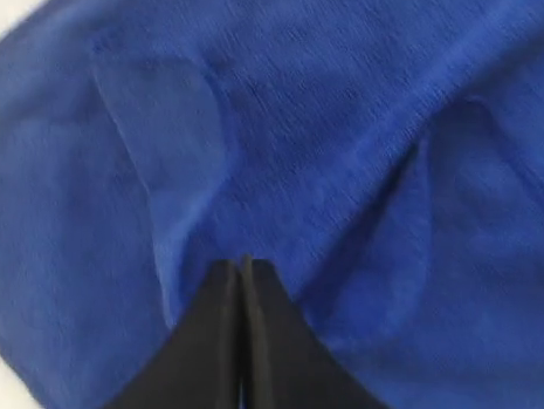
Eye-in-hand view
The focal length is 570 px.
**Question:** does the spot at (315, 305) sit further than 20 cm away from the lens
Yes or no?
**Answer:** yes

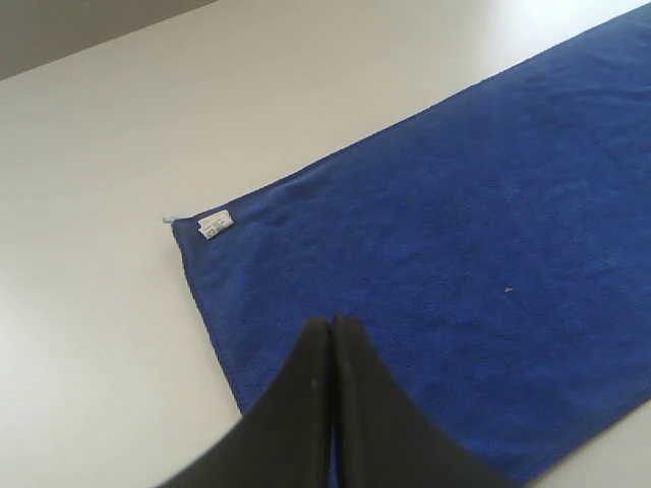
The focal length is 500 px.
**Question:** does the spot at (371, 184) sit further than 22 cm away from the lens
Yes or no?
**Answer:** yes

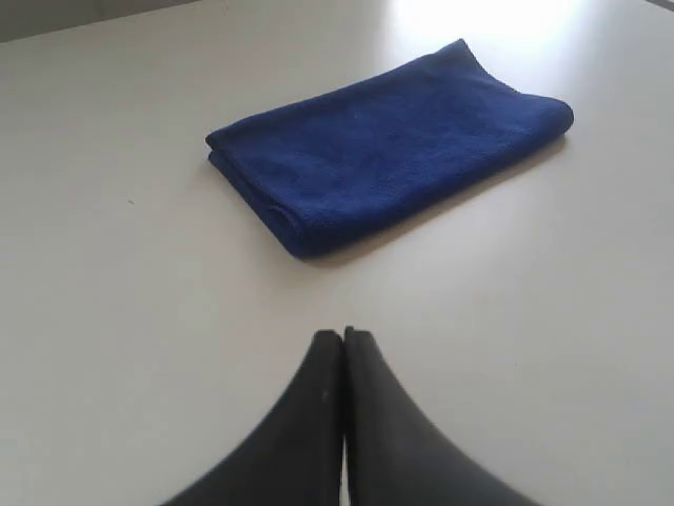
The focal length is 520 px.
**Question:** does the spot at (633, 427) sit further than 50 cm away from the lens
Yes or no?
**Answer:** no

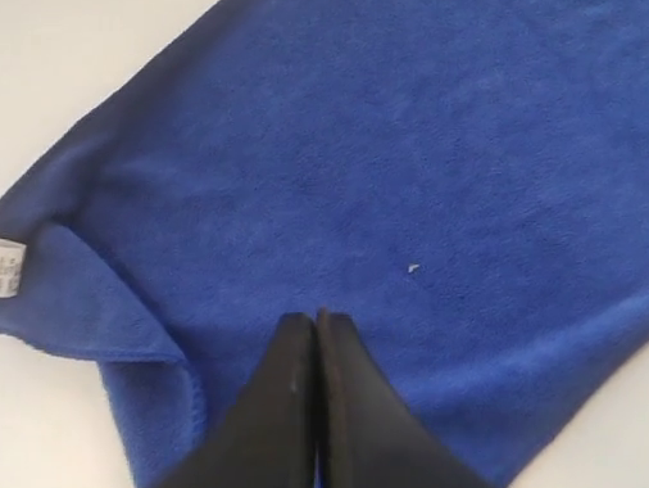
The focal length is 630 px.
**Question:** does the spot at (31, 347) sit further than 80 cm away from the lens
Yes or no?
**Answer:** no

